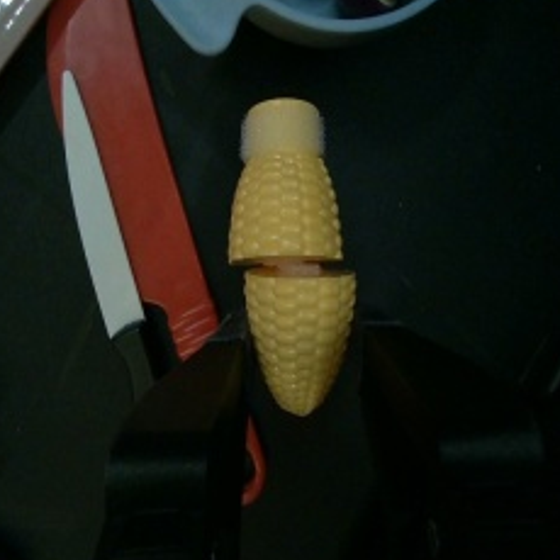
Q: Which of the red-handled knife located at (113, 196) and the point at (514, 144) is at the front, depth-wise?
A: red-handled knife located at (113, 196)
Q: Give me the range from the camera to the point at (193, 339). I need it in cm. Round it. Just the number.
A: 17
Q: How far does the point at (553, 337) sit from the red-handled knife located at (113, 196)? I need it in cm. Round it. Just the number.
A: 22
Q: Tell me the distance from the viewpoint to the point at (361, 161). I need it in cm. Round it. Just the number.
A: 18
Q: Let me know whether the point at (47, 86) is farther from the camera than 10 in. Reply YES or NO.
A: NO.
